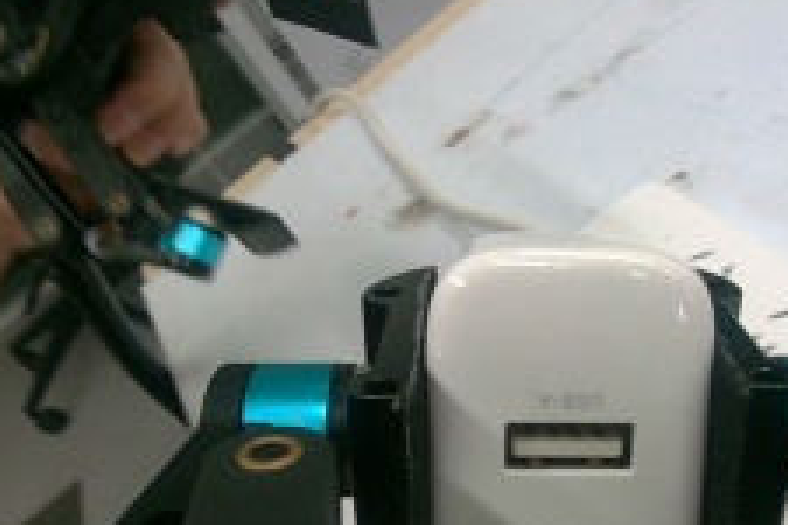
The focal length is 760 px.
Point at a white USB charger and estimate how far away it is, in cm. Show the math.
Position in the image: (572, 477)
Endpoints: (434, 471), (703, 474)
Size in the image = sqrt((703 - 434)^2 + (474 - 471)^2) = 269 px
Actual size ≈ 3.2 cm
Distance from the camera = focal length * actual size / size in the image = 760 * 3.2 / 269 = 9.0 cm
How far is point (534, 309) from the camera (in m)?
0.09
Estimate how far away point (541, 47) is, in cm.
48.6
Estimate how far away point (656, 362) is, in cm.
8.8
